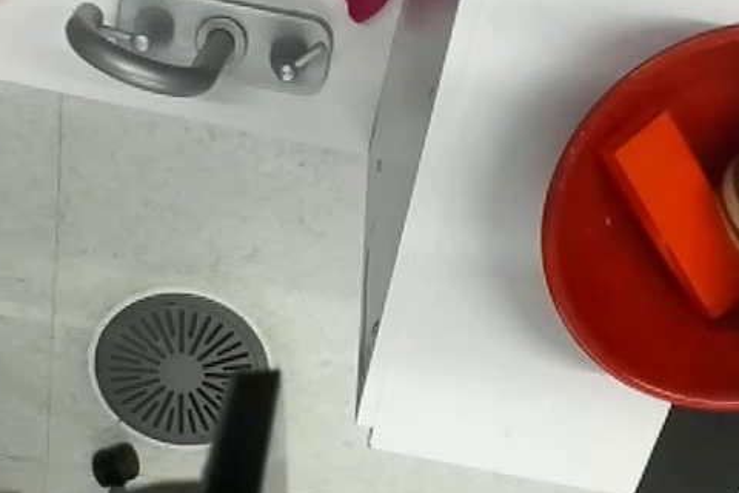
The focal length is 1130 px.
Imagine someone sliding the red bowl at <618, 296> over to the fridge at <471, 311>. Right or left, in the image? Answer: Left.
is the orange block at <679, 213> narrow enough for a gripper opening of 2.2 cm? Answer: Nope.
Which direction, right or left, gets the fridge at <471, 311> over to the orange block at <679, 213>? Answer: Right.
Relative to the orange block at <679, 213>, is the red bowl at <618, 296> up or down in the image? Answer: Down.
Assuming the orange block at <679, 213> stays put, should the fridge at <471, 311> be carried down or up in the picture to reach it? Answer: Up.
